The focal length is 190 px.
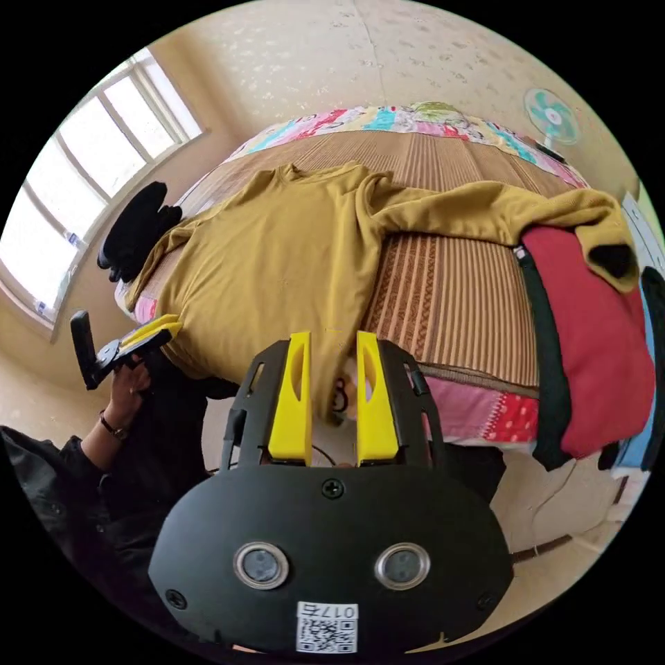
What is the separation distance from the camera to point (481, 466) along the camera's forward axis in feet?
0.478

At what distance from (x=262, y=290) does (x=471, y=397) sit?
0.270 metres

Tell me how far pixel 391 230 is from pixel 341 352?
18.2cm

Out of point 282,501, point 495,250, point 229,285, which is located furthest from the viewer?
point 229,285

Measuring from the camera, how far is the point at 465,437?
158mm

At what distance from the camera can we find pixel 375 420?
0.070 metres

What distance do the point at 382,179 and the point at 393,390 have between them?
1.164ft

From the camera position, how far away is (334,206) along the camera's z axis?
0.277 m

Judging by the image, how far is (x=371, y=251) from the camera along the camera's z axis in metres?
0.232

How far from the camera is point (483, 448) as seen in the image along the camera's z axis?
15.1cm

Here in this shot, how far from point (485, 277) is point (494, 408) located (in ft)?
0.485

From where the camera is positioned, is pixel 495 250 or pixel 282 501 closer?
pixel 282 501

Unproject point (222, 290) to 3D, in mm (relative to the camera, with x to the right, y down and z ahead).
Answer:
(-168, -75, 262)

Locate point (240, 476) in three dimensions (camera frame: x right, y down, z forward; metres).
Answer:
(-0.027, 0.040, 0.045)

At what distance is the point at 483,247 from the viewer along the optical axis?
19.6cm

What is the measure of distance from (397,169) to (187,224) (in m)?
0.587

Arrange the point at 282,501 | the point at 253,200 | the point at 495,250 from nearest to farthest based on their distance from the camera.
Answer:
the point at 282,501
the point at 495,250
the point at 253,200

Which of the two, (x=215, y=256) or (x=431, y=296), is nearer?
(x=431, y=296)

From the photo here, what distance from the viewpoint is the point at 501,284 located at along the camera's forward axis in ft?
0.572

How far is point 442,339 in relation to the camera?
0.173m

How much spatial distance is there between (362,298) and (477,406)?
16.4cm

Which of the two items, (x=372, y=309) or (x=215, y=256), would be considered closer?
(x=372, y=309)

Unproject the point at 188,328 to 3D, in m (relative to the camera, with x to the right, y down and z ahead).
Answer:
(-0.234, -0.019, 0.266)
